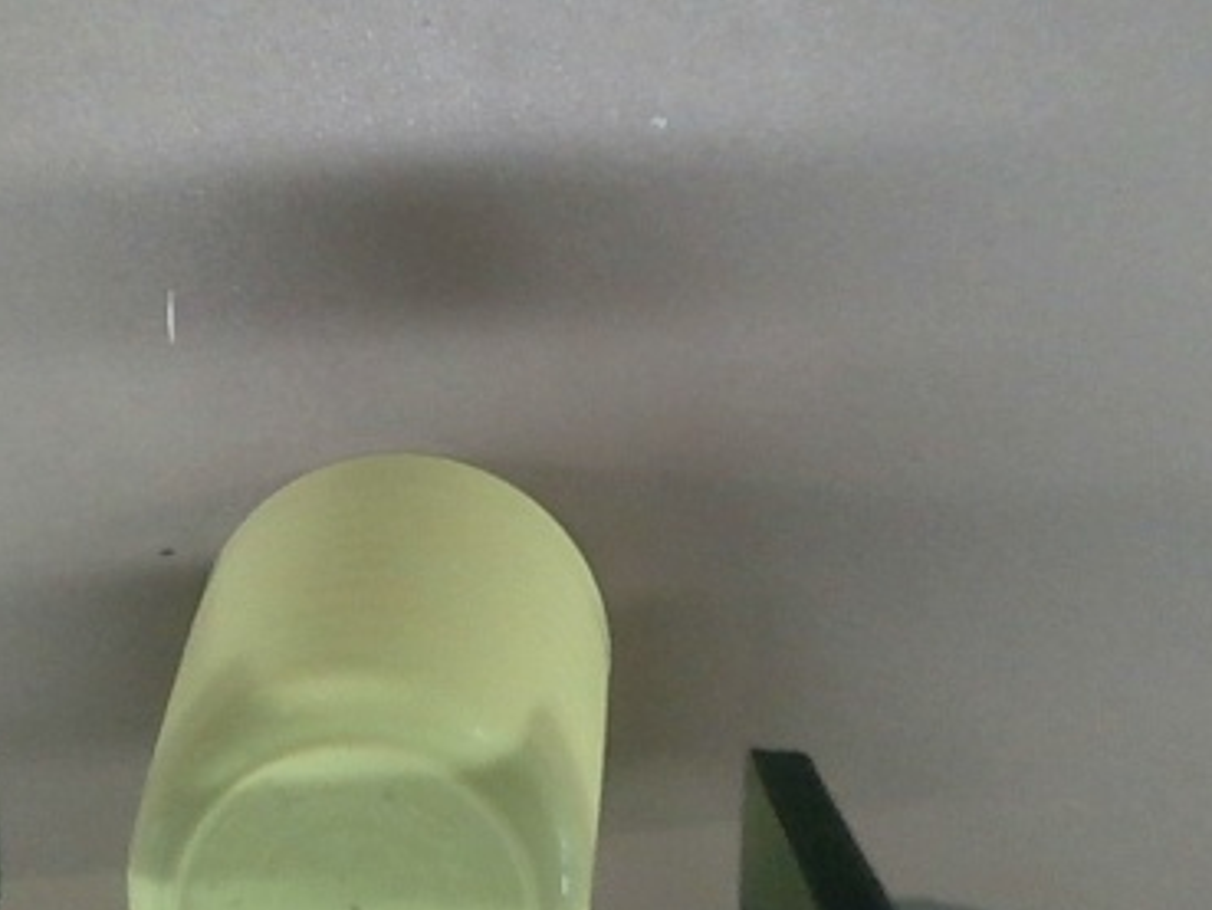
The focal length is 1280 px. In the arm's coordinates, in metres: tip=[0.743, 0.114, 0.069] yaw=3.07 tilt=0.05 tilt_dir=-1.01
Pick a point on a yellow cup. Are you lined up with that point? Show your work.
Yellow cup: at (369, 806)
Where the gripper would land: (381, 779)
Gap right in the picture ~ 0.000 m
Gap up in the picture ~ 0.004 m
Picture right, in the arm's axes = (cos(yaw), sin(yaw)) = (cos(3.07), sin(3.07)) = (-0.997, 0.072)
Picture up, in the arm's axes = (-sin(yaw), cos(yaw)) = (-0.072, -0.997)
Move = gap right * picture right + gap up * picture up = 0.000 * (-0.997, 0.072) + 0.004 * (-0.072, -0.997) = (0.000, -0.004) m
Goal = tip + move = (0.743, 0.114) + (0.000, -0.004) = (0.743, 0.110) m
Length of the move = sqrt(0.000**2 + (-0.004)**2) = 0.004 m
Lined up (within 0.02 m)? 0.004 < 0.02, so yes
